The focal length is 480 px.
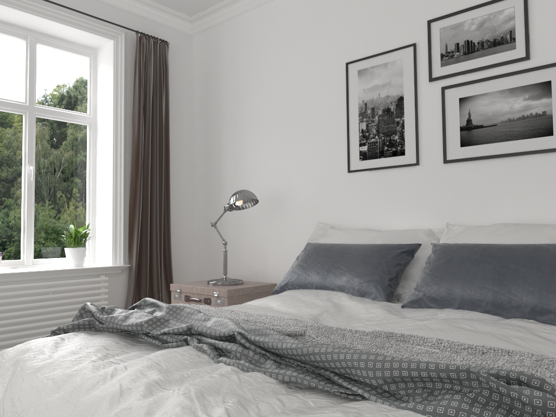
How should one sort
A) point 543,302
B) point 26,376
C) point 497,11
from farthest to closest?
point 497,11 → point 543,302 → point 26,376

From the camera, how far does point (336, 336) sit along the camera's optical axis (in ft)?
5.53

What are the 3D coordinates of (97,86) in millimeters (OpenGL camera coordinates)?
(-1620, 1098, -4319)

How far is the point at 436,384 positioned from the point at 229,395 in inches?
20.5

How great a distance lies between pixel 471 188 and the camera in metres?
2.91

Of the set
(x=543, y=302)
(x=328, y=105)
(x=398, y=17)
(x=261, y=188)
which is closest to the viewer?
(x=543, y=302)

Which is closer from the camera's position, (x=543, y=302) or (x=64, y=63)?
(x=543, y=302)

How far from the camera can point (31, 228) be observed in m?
3.87

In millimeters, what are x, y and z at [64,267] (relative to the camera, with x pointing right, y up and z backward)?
(-1668, -465, -3769)

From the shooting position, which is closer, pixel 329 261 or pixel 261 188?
pixel 329 261

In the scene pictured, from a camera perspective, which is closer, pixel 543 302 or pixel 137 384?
pixel 137 384

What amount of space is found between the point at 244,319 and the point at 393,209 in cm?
162

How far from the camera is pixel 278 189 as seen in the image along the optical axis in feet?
12.9

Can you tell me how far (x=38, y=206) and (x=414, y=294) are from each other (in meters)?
3.10

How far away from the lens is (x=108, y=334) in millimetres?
1984

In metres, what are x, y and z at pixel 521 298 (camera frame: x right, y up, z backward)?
(1.05, -0.39, -2.07)

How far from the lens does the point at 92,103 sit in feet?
14.1

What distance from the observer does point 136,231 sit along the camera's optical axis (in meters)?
4.08

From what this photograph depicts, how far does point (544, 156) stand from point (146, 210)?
9.91 ft

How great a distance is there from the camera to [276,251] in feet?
12.9

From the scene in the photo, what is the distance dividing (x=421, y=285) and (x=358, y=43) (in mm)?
1918

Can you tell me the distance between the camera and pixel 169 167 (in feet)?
14.3

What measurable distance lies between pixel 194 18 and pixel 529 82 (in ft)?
10.3
